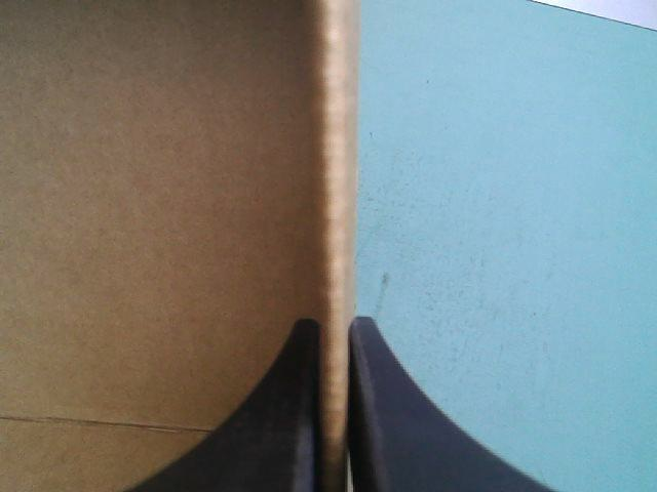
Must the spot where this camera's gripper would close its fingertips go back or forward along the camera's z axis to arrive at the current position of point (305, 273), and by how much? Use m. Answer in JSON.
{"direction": "forward", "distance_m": 0.045}

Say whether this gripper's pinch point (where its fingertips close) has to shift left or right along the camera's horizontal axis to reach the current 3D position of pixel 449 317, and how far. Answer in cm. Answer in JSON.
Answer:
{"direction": "right", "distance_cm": 10.4}

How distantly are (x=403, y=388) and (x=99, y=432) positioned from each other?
144 millimetres

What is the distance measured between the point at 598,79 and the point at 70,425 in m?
0.569

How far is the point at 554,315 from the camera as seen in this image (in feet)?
1.478

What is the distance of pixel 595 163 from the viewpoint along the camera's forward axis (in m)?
0.508

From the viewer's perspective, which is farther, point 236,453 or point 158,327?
point 158,327

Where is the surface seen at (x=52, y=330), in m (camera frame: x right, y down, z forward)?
(-0.095, 0.038, 0.177)

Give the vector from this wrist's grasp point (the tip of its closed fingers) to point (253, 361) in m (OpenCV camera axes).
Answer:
(-0.027, 0.016, 0.053)

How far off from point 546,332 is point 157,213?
385 mm

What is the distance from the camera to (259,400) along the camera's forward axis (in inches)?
3.28

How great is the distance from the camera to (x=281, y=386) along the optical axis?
0.087 metres

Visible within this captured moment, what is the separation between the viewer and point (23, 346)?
0.179 meters

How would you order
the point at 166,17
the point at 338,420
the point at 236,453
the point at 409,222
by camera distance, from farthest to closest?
the point at 409,222 → the point at 166,17 → the point at 338,420 → the point at 236,453

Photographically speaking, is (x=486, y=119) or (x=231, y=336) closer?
(x=231, y=336)

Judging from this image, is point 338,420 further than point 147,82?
No

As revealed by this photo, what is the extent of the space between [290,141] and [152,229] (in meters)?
0.054

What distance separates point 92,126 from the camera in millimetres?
159

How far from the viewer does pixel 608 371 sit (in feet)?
1.440

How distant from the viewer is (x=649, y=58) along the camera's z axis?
0.558 metres

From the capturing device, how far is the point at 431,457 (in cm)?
6.7

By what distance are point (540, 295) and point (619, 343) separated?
0.078 meters

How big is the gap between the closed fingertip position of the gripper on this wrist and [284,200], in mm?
58

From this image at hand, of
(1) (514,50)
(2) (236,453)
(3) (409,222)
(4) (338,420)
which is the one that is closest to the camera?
(2) (236,453)

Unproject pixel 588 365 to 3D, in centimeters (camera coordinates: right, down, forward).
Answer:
(22.4, 12.3, 43.9)

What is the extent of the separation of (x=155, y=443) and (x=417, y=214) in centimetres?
33.3

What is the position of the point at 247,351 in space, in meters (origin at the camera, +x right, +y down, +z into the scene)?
(-0.027, 0.044, 0.174)
